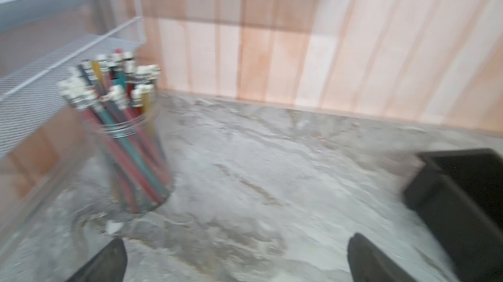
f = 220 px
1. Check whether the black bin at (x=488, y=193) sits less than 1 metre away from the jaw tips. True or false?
True.
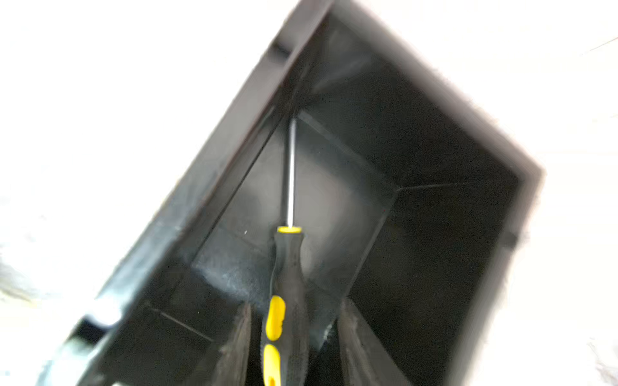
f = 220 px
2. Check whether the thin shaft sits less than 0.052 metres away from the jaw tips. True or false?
False.
